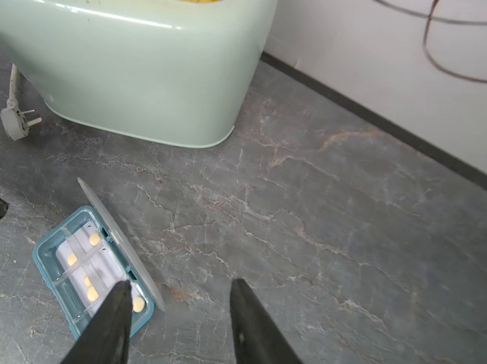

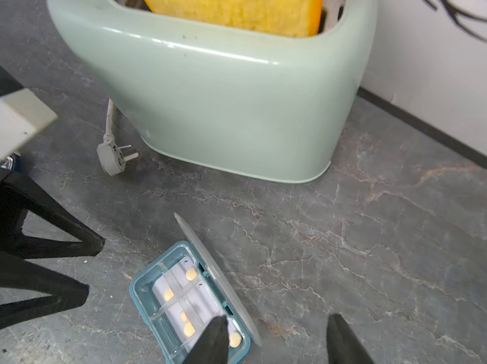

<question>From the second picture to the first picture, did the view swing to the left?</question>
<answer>no</answer>
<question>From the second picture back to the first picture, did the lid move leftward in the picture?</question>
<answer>yes</answer>
